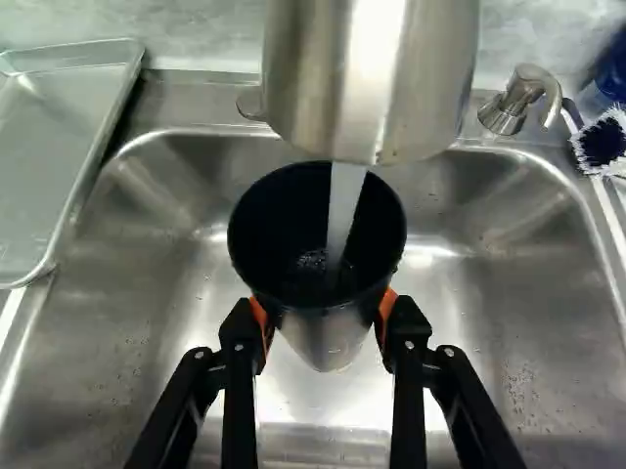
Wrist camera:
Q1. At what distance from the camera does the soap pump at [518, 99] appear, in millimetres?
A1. 252 millimetres.

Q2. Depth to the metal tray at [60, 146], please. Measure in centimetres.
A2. Roughly 25.9 centimetres.

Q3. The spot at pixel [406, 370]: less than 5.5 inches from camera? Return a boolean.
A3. True

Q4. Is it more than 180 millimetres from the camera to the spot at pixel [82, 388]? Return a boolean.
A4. True

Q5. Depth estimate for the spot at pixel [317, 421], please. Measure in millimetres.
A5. Around 354 millimetres.

